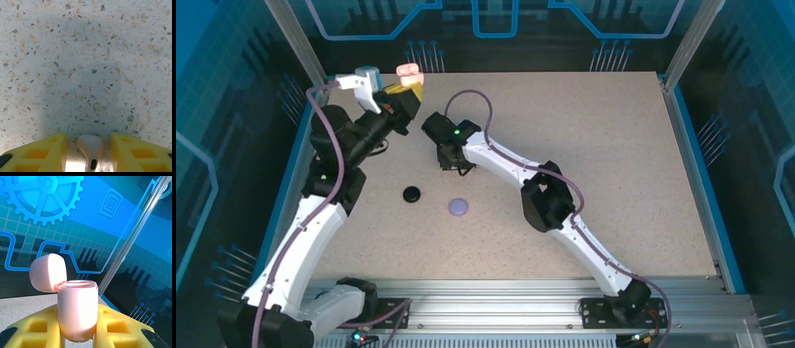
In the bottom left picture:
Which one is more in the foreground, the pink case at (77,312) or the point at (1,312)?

The pink case at (77,312) is closer.

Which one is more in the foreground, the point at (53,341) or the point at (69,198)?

The point at (53,341) is closer.

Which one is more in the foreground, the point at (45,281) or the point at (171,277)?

The point at (45,281) is closer.

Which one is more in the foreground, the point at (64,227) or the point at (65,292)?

The point at (65,292) is closer.

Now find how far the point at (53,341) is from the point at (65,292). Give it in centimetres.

Approximately 2.0 cm.

